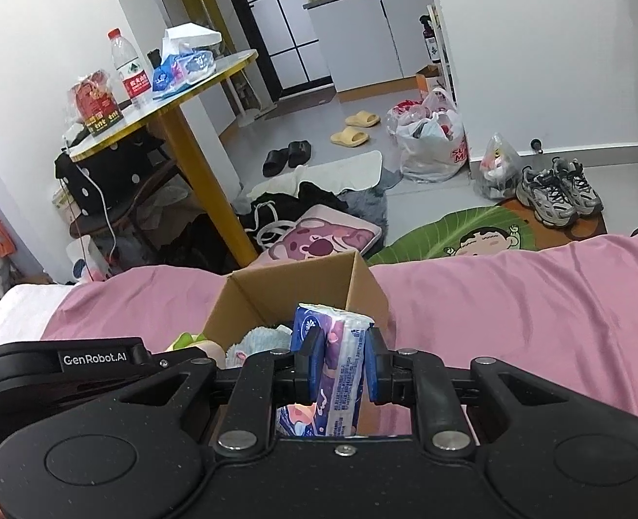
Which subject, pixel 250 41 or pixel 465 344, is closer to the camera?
pixel 465 344

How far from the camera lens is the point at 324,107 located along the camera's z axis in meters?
2.451

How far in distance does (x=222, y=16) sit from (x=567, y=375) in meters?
3.280

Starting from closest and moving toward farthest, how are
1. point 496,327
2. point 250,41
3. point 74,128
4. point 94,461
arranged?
point 94,461
point 496,327
point 74,128
point 250,41

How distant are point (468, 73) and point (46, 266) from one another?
76.37 inches

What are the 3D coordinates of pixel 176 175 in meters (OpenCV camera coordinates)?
(-0.641, -0.369, 1.512)

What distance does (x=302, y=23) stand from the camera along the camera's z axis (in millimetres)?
2458

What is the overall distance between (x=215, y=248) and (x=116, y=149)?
21.35 inches

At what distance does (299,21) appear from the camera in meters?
2.453

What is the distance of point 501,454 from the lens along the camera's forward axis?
49mm

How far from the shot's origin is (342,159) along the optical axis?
1691mm

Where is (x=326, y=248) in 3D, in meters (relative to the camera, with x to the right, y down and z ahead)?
(0.022, -0.033, 1.107)

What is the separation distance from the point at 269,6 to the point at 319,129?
1.332m

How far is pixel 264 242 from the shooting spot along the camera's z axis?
130.1cm

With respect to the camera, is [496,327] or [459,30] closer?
[496,327]

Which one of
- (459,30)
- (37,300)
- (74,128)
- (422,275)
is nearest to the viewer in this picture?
(422,275)

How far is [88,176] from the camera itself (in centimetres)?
109.0

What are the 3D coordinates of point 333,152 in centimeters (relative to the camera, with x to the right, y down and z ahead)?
(7.1, -54.7, 181.7)

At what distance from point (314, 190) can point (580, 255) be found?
1117mm

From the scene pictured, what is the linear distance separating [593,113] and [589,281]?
1.093 m

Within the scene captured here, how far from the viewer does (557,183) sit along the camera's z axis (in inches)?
36.62

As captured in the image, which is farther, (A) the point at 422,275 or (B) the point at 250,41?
(B) the point at 250,41

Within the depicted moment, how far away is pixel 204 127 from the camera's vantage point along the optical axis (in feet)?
5.273
